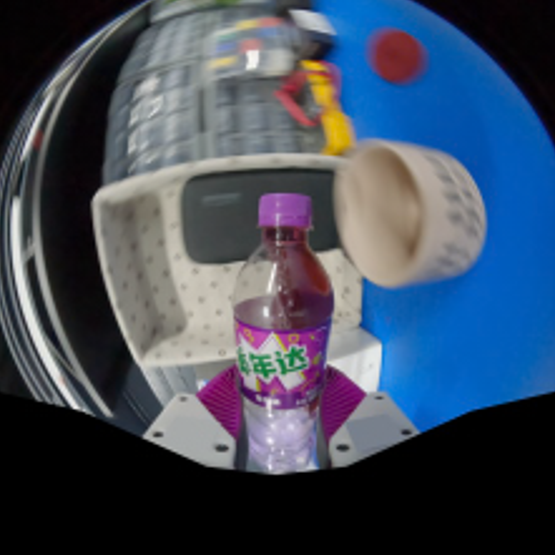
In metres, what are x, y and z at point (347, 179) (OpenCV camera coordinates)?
(0.052, -0.072, 0.145)

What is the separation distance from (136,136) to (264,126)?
0.722ft

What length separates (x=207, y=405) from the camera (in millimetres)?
91

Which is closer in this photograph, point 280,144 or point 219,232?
point 219,232

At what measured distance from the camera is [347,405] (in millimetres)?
90

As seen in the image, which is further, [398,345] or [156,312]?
[156,312]

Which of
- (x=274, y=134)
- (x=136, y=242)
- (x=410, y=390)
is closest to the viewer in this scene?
(x=410, y=390)

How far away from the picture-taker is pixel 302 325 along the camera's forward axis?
0.308ft

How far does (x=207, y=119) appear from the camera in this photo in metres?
0.272

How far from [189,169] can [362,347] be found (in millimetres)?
307

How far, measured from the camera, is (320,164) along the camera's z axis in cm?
24.6

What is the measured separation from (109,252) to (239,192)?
0.599 feet

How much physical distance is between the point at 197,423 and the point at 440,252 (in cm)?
14.7

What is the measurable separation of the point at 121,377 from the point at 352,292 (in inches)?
17.51

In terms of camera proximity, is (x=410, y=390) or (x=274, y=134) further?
(x=274, y=134)

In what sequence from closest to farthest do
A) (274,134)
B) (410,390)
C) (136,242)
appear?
(410,390) → (136,242) → (274,134)

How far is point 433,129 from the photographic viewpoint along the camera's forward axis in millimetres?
118

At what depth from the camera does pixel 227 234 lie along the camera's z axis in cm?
23.9

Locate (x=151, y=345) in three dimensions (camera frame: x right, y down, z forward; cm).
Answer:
(-19.2, 10.4, 28.4)

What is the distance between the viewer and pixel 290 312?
9.3cm

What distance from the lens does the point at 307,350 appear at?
0.097m

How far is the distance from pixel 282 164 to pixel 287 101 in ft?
0.467

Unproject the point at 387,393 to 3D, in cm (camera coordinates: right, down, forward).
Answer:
(16.4, 17.2, 26.2)
